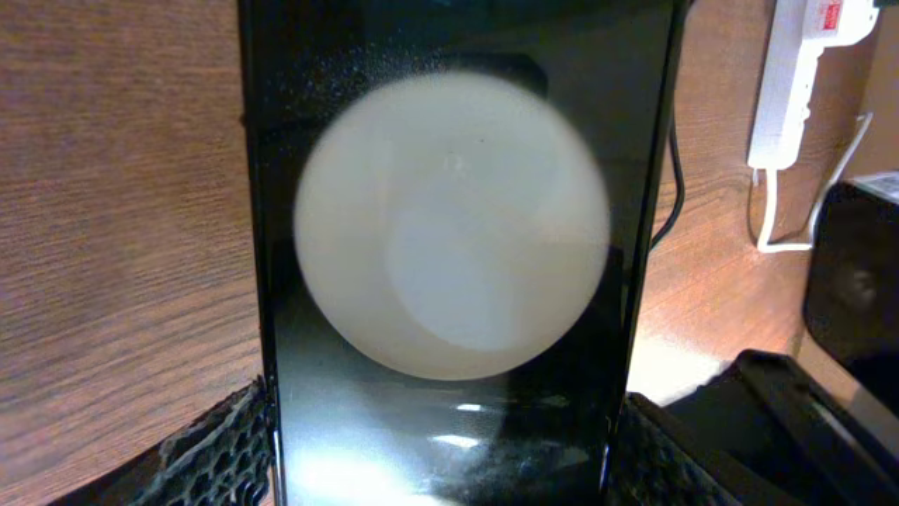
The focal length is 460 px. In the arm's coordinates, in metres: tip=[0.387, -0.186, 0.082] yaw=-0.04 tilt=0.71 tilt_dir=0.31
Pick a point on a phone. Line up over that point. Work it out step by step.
Phone: pixel (450, 430)
Going straight down, the gripper lands at: (445, 415)
Offset right in the picture ≈ 0.001 m
Offset up in the picture ≈ -0.004 m
Picture right, in the arm's axes = (cos(yaw), sin(yaw)) = (cos(-0.04), sin(-0.04)) = (0.999, -0.040)
Picture up, in the arm's axes = (-sin(yaw), cos(yaw)) = (0.040, 0.999)
Move = offset right × picture right + offset up × picture up = 0.001 × (0.999, -0.040) + (-0.004) × (0.040, 0.999) = (0.001, -0.004) m
Goal = tip + move = (0.387, -0.186) + (0.001, -0.004) = (0.388, -0.190) m
Distance to move = √(0.001² + (-0.004)²) = 0.004 m
Lined up to begin with (within 0.02 m)? 0.004 < 0.02, so yes
